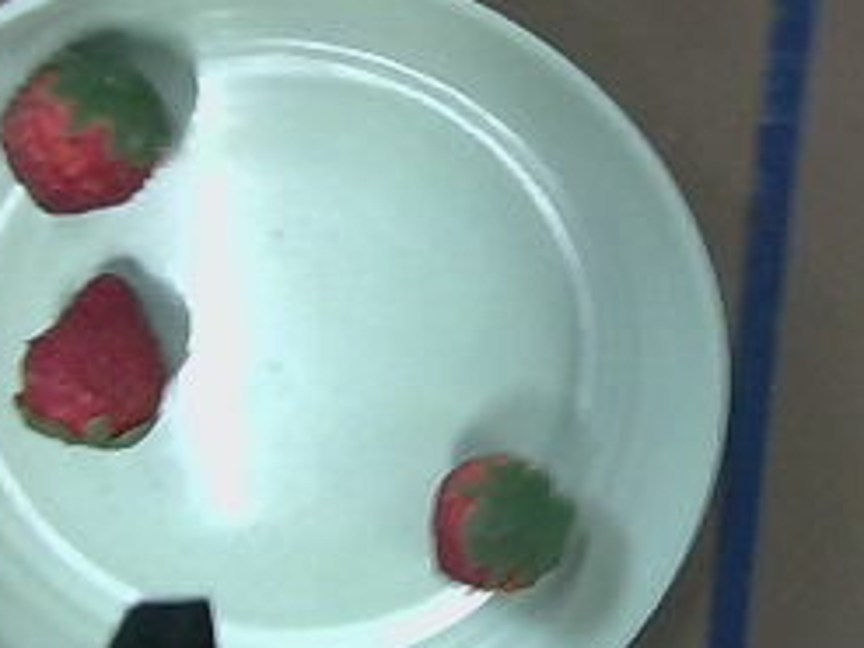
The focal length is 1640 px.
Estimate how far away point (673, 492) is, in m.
0.363
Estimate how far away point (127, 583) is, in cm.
37.7
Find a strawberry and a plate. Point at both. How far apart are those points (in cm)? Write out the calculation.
Strawberry: pixel (498, 509), depth ≈ 35.1 cm
Plate: pixel (411, 253), depth ≈ 35.4 cm
Gap across the image ≈ 5.8 cm
Depth gap = 35.4 - 35.1 = 0.3 cm
Total distance = sqrt(gap across the image^2 + depth gap^2) = sqrt(5.8^2 + 0.3^2) = 5.8 cm
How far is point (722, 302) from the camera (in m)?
0.348
